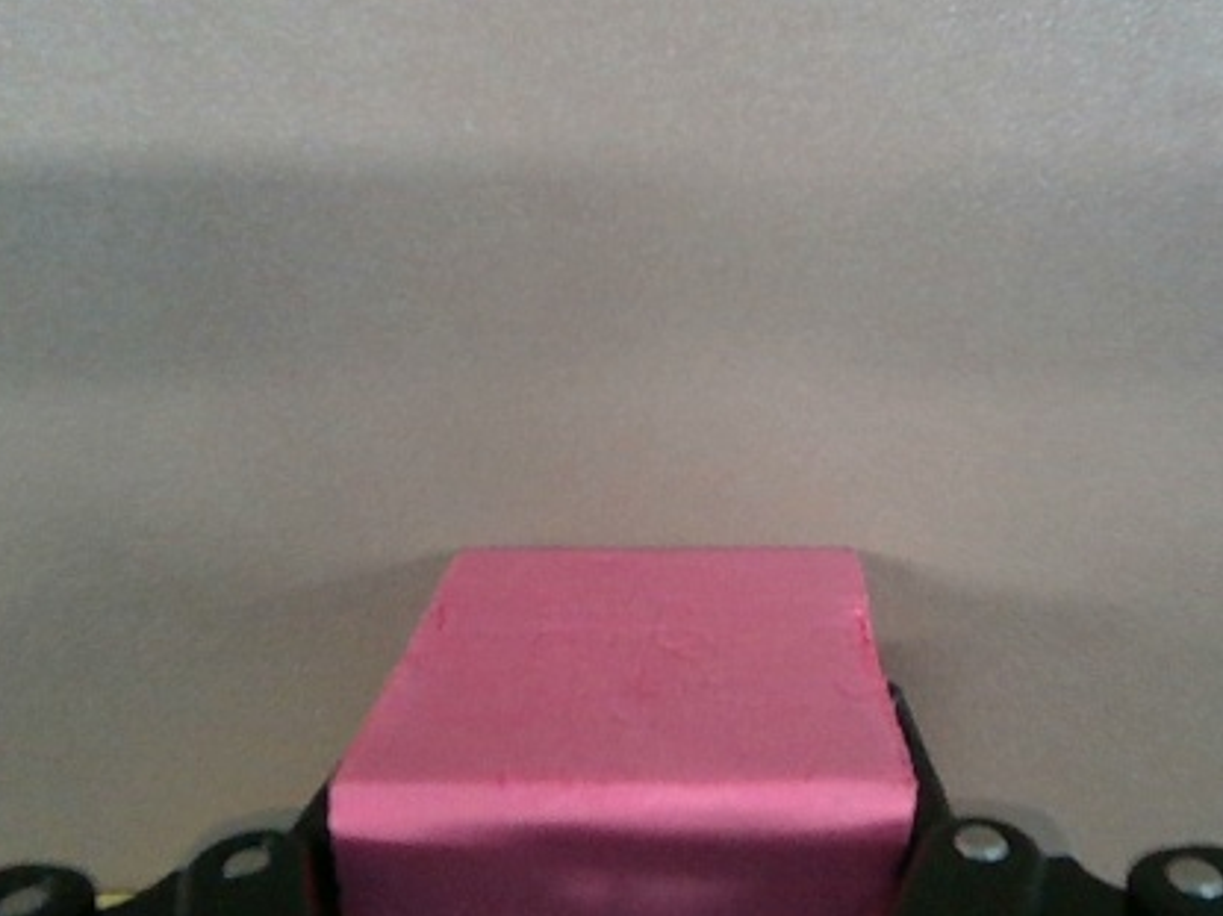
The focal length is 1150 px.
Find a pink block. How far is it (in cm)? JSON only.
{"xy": [626, 787], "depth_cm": 11.2}
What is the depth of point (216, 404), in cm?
16.7
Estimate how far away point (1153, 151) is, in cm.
16.0
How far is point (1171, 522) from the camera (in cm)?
17.0
